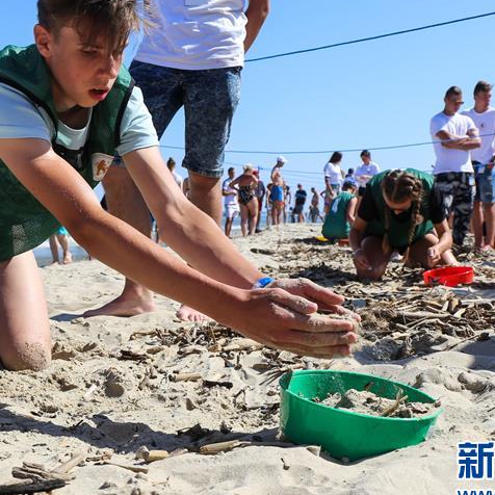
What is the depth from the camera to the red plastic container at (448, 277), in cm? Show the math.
Edges: (423, 276), (474, 276)
Actual span across the line of sight ≈ 36.8 cm
Span in the image = 474 − 423 = 51 px
Focal length ≈ 690 px
Distance = focal length × actual span ÷ span in the image = 690 × 36.8 ÷ 51 = 497.9 cm
